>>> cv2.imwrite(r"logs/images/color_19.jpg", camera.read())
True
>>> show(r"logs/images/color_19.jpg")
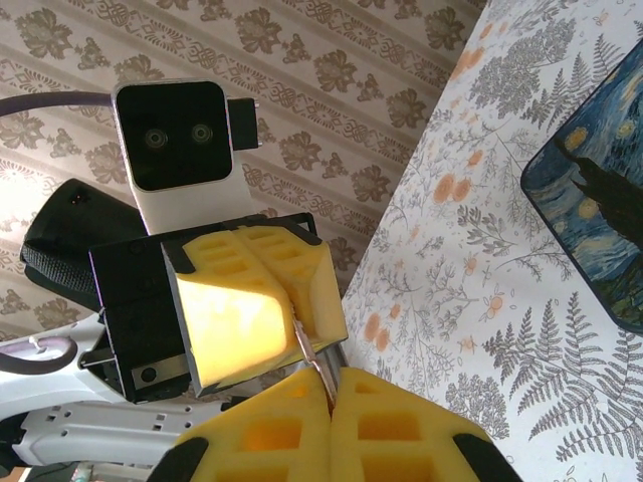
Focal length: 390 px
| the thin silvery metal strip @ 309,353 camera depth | 0.10 meters |
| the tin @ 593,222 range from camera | 0.18 meters |
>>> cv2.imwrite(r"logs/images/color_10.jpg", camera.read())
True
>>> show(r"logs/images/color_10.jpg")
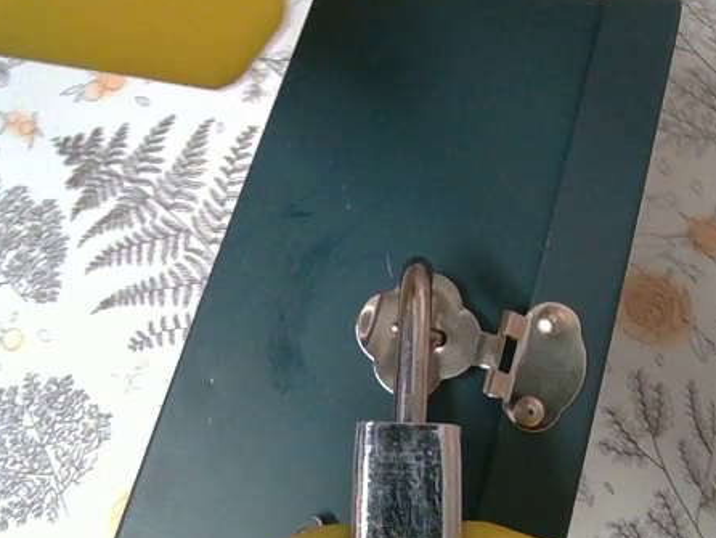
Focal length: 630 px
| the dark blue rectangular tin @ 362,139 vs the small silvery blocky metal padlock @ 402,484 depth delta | 0.04 meters |
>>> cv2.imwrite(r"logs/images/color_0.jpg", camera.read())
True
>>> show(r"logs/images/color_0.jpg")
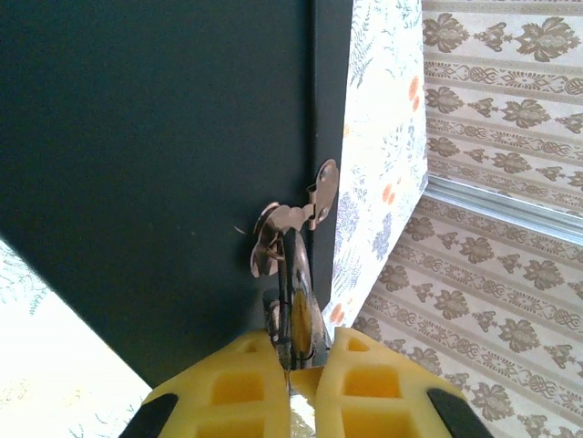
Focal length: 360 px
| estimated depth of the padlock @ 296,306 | 0.09 meters |
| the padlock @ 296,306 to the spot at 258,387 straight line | 0.02 meters |
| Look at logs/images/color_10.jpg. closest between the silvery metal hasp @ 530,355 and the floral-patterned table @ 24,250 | The silvery metal hasp |
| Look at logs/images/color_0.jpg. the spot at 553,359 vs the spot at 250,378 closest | The spot at 250,378 |
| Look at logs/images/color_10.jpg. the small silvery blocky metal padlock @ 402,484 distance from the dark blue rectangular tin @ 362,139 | 0.07 meters |
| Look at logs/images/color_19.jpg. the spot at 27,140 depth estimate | 0.58 meters |
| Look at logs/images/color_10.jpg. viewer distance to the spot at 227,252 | 0.12 meters |
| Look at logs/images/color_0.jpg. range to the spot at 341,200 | 0.50 meters |
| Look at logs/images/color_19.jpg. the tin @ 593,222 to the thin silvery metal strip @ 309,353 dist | 0.16 meters |
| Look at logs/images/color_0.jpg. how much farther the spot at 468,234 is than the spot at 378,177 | 0.24 meters |
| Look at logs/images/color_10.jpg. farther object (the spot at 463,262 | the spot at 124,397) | The spot at 124,397 |
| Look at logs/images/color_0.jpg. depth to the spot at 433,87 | 0.64 meters |
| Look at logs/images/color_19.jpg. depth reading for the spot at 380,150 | 0.68 meters |
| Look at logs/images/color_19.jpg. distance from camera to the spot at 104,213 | 0.22 meters |
